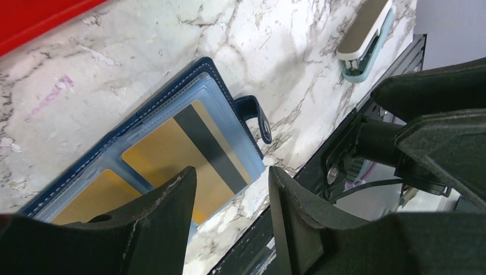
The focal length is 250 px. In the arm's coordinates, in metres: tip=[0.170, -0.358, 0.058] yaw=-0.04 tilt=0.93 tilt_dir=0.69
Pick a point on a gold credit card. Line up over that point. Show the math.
Gold credit card: at (186, 143)
Going straight down, the gripper lands at: (208, 160)
Offset right in the image ≈ -0.015 m
Offset up in the image ≈ 0.015 m
Image right, in the arm's axes = (cos(yaw), sin(yaw)) = (cos(-0.04), sin(-0.04)) = (0.999, -0.040)
Image up, in the arm's axes = (-sin(yaw), cos(yaw)) = (0.040, 0.999)
Move = offset right × image right + offset up × image up = -0.015 × (0.999, -0.040) + 0.015 × (0.040, 0.999) = (-0.014, 0.016) m
Goal = tip + move = (0.170, -0.358) + (-0.014, 0.016) = (0.156, -0.342) m
Length of the move = √((-0.014)² + 0.016²) = 0.021 m
Already lined up (within 0.02 m)? 0.021 ≥ 0.02, so no
